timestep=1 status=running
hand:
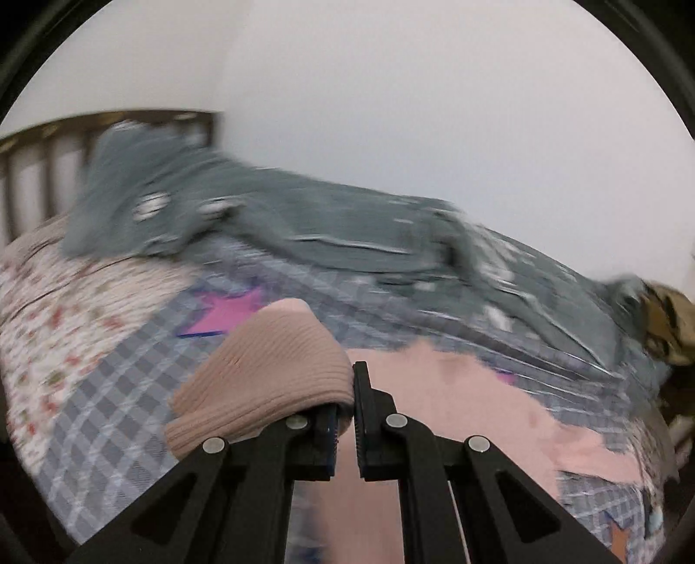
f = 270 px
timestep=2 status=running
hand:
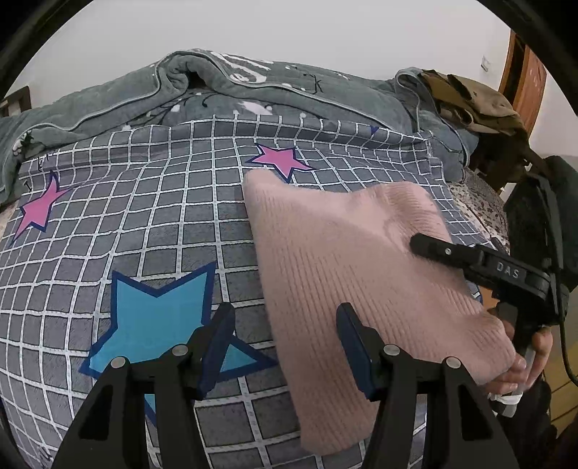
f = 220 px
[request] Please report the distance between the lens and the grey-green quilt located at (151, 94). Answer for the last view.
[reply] 0.306 m
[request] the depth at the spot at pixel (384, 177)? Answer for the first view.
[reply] 0.759 m
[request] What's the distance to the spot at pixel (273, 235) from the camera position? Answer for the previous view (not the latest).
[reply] 0.439 m
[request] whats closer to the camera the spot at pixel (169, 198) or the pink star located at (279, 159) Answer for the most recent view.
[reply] the spot at pixel (169, 198)
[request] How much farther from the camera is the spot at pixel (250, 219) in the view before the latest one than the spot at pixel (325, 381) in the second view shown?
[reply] 0.312 m
